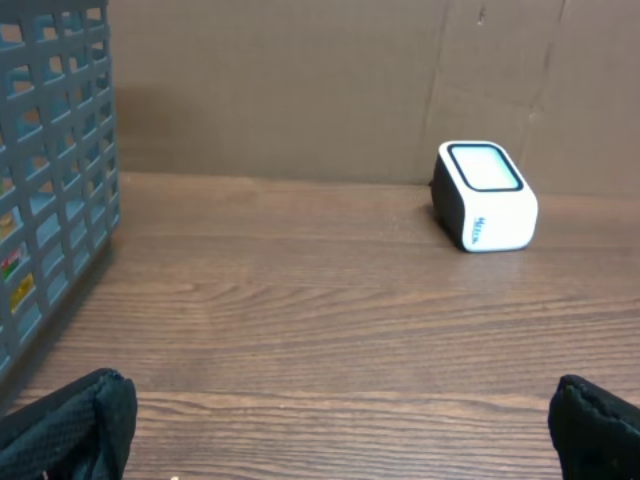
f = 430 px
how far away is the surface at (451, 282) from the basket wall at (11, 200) roughly 35.4 centimeters
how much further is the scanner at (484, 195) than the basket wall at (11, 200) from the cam roughly 21.9 centimeters
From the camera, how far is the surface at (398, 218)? roughly 53.4 centimeters
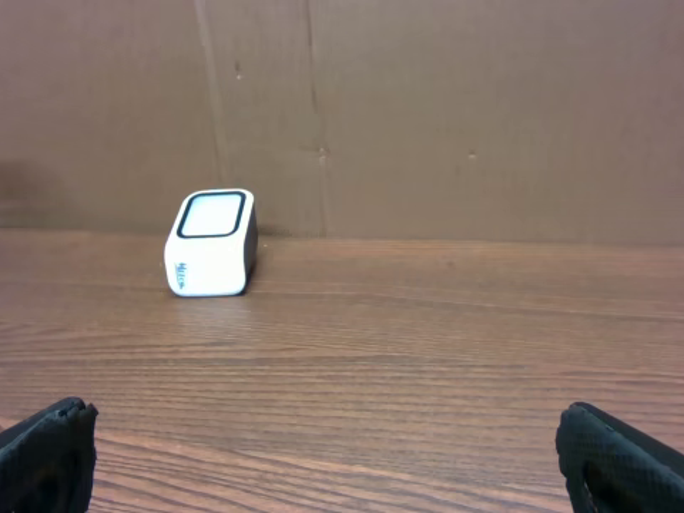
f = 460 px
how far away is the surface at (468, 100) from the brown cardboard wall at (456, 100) roughly 1.3 centimeters
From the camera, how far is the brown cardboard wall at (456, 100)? roughly 54.9 centimeters
